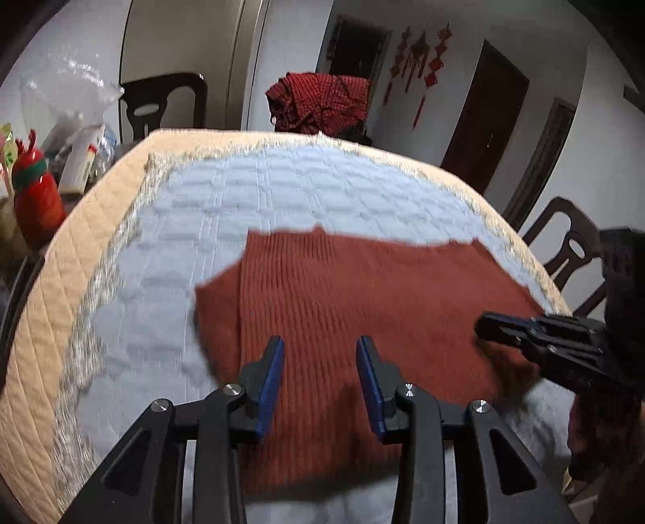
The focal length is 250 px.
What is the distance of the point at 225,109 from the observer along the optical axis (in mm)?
815

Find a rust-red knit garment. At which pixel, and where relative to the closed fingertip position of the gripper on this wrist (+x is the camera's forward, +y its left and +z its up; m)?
(363, 298), offset (0.050, -0.033, 0.019)

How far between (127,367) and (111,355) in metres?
0.02

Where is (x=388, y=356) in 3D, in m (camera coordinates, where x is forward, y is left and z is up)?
(0.149, -0.044, -0.051)

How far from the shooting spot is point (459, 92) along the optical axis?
153.4 cm

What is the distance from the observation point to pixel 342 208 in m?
0.30

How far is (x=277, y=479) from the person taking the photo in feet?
0.29

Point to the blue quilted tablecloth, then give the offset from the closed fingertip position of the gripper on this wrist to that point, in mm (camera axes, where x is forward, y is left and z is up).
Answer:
(282, 189), offset (171, 46, 146)

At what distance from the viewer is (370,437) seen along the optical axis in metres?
0.11

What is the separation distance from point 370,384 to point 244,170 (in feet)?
1.10

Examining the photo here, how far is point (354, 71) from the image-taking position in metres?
2.35

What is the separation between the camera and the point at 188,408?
2.65 inches

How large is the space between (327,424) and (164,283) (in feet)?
0.51

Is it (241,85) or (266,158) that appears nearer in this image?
(266,158)

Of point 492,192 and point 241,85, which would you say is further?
point 492,192

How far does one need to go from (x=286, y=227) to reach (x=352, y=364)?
156mm

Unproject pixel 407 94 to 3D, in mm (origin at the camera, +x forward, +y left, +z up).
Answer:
(2111, -1004, 2050)

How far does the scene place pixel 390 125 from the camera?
8.189 feet

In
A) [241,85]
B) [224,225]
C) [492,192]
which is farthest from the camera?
[492,192]

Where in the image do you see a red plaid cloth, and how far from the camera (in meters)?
(319, 100), 0.859 meters
